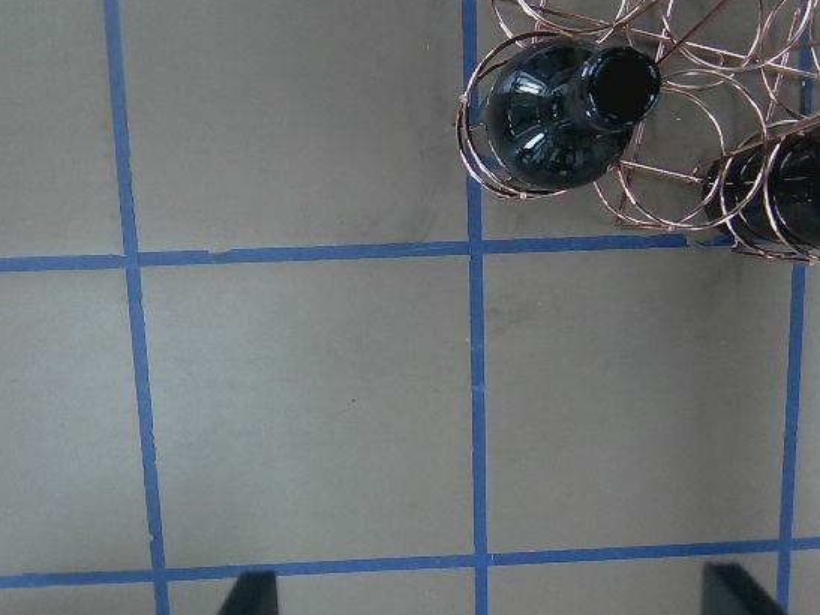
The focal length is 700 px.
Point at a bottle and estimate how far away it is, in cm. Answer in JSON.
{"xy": [547, 138], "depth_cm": 32.0}
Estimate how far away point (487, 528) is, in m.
0.532
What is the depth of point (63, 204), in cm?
48.6
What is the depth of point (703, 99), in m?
0.488
